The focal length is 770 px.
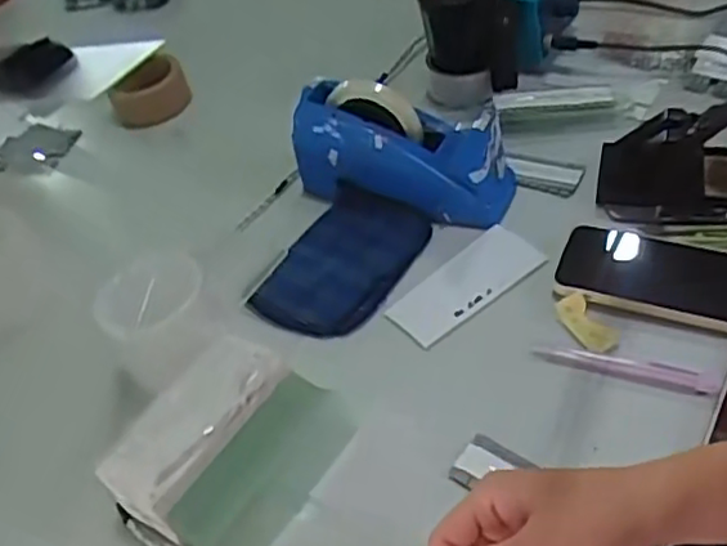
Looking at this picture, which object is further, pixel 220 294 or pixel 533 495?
pixel 220 294

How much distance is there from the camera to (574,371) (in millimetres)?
611

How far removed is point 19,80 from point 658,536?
937mm

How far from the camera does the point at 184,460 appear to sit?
1.764 ft

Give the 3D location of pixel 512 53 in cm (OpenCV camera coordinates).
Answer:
(17.0, -25.0, 87.4)

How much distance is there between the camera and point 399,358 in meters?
0.643

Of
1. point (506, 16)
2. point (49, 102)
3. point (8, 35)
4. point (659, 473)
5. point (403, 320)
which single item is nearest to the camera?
point (659, 473)

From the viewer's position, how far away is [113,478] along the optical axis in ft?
1.784

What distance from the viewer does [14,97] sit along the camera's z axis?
3.394ft

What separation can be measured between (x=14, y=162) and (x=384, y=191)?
1.553ft

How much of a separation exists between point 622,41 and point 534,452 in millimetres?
568

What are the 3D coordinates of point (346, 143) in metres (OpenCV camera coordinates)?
(-0.016, -0.123, 0.739)

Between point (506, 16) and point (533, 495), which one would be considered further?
point (506, 16)

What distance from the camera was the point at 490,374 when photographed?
626mm

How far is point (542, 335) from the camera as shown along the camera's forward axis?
634 mm

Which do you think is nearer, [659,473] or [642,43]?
[659,473]

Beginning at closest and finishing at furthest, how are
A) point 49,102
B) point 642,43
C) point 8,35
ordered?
1. point 642,43
2. point 49,102
3. point 8,35

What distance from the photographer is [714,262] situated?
2.114 ft

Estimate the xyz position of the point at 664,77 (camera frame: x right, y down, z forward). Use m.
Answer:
(0.345, -0.224, 0.871)

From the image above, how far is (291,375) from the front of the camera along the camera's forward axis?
59.5 cm

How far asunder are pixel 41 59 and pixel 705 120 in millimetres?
792

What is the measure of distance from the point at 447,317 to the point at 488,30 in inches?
13.25

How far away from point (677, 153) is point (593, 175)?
82 mm
